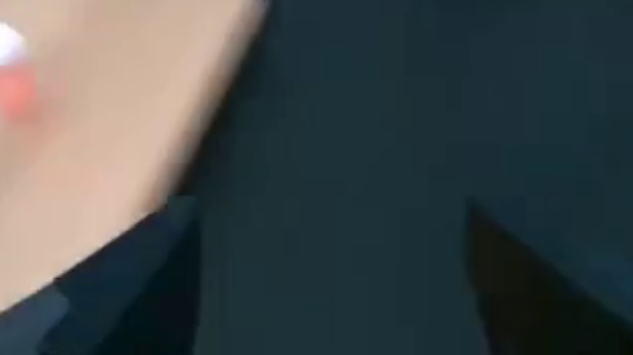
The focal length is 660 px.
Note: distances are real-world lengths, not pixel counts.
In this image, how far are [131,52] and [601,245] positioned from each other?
1.058 feet

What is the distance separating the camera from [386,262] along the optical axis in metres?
0.412

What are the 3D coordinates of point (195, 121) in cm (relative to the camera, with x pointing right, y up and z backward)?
(-7.2, 3.3, -38.5)

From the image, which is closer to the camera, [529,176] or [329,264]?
[329,264]

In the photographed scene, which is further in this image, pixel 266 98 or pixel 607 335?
pixel 266 98

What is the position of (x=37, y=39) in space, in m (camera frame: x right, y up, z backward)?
(-0.170, 0.084, -0.386)

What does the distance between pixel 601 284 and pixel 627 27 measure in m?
0.519

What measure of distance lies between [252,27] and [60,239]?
8.19 inches

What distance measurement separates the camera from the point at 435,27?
1.625 feet

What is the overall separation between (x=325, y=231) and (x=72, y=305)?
0.347m

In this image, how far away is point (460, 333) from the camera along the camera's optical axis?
0.403 m

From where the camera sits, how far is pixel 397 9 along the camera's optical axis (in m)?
0.497

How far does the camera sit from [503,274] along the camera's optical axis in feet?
0.306

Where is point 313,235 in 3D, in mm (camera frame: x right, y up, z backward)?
(-3, -35, -411)

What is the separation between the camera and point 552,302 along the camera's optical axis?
81mm

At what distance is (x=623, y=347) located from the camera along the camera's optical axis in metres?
0.068

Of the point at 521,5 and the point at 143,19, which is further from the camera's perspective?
the point at 521,5

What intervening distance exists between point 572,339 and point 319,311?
1.058ft

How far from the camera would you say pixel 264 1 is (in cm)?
43.7

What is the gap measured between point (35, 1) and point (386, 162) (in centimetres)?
24.8

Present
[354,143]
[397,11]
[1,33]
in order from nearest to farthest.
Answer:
[1,33]
[354,143]
[397,11]

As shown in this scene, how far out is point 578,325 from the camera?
0.076 meters

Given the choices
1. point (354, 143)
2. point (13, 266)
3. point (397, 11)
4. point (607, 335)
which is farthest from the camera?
point (397, 11)
